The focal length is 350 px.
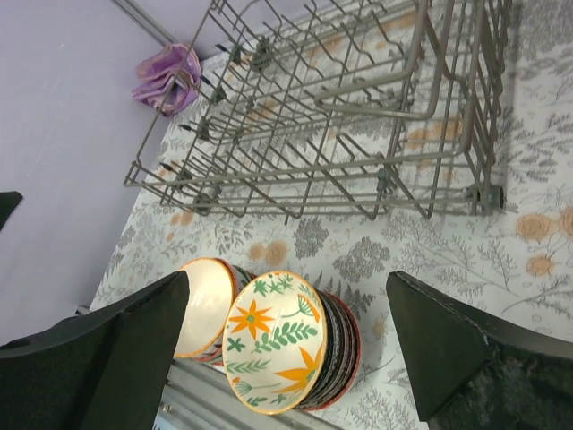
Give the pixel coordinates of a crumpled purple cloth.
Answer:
(168, 76)

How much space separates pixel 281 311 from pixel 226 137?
0.457m

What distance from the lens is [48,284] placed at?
0.784 meters

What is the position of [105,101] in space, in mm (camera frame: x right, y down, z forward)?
(-456, -291, 859)

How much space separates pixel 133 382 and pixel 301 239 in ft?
1.464

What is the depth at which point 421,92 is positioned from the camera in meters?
0.481

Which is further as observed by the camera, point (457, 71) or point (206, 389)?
point (457, 71)

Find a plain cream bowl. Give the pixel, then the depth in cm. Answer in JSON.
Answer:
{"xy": [206, 300], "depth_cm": 11.1}

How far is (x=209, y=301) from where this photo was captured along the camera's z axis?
0.114m

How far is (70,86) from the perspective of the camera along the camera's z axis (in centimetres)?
80.0

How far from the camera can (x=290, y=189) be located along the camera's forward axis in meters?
0.560

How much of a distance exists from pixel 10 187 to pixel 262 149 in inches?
21.48

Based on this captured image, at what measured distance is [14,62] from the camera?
72.3 cm

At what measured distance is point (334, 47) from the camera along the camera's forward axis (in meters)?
0.638

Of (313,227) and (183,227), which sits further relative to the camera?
(183,227)

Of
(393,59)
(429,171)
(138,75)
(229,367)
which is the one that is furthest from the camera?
(138,75)

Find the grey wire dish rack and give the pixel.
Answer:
(339, 117)

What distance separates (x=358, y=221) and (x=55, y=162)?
71.3 cm

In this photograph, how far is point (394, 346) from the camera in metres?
0.085

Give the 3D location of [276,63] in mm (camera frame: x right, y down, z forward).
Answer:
(-27, -315, 706)

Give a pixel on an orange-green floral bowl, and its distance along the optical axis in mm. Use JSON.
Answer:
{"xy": [274, 341], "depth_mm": 368}
